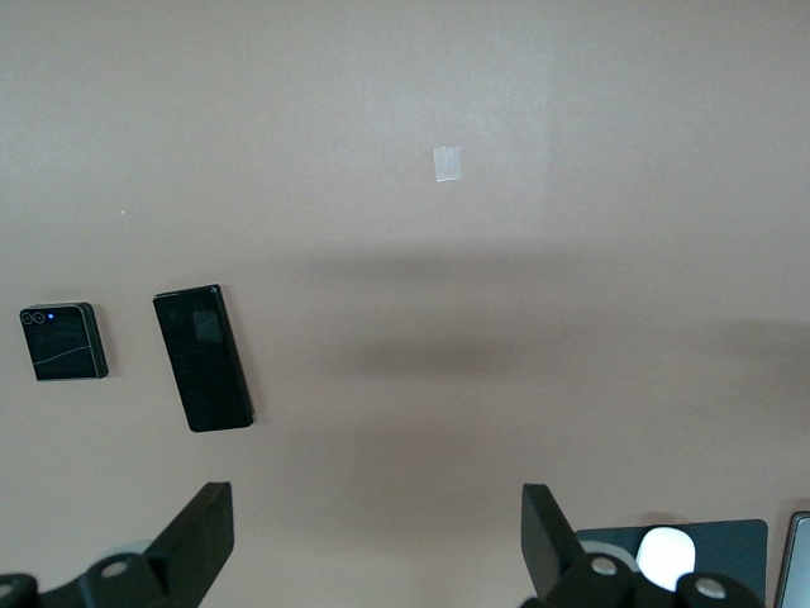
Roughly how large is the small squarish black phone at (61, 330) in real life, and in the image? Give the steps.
Physical span ≈ 8.4 cm
Opposite edges: (58, 304), (68, 379)
Span in pixels = √((68 − 58)² + (379 − 304)²) = 76 px
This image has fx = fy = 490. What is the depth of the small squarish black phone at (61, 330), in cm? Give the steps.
Depth = focal length × physical span ÷ span in pixels = 490 × 8.4 ÷ 76 = 54.2 cm
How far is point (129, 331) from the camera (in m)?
0.524
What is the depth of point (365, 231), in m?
0.475
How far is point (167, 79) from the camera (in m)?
0.454
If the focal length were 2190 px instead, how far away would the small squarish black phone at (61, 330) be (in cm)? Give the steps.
Depth = focal length × physical span ÷ span in pixels = 2190 × 8.4 ÷ 76 = 242.1 cm
